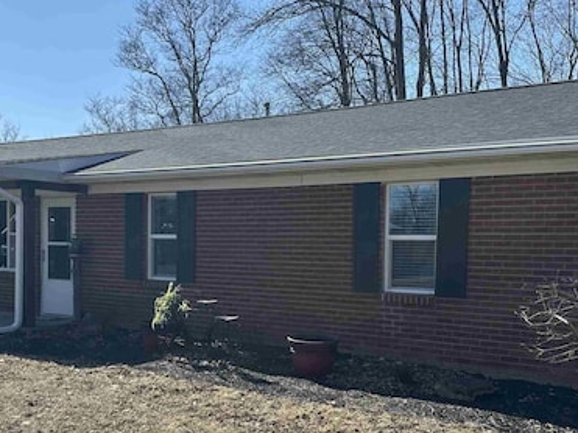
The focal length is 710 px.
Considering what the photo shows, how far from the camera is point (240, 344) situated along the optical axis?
970 cm

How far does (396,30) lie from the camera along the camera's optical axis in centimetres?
2470

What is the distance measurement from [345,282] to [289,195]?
1432 mm

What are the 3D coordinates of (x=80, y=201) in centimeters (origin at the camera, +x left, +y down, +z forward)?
(350, -24, 1189)

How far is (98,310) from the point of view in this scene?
11.5 metres

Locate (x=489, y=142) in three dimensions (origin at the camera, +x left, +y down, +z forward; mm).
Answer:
(-2154, -784, 7778)

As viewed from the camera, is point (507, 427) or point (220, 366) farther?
point (220, 366)

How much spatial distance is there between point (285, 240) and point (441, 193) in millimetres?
2298

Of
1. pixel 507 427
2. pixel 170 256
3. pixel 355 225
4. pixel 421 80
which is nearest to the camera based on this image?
pixel 507 427

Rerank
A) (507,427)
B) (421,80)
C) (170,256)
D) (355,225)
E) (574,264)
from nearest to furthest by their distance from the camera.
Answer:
(507,427), (574,264), (355,225), (170,256), (421,80)

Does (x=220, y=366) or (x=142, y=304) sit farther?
(x=142, y=304)

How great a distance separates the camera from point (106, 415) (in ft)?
20.1

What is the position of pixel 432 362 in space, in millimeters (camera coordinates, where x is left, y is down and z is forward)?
(-1687, 1717, 8307)

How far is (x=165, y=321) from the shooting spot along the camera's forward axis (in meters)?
9.32

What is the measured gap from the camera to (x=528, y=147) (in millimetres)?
7335

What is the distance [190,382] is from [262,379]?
0.81 m

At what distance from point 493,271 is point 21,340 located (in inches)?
263

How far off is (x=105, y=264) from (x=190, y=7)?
24310 millimetres

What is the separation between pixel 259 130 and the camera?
41.6 ft

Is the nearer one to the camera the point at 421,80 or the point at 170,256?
the point at 170,256

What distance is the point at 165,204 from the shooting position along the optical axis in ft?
35.9

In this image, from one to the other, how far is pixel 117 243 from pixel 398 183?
16.2 feet

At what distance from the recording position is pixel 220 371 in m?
8.21
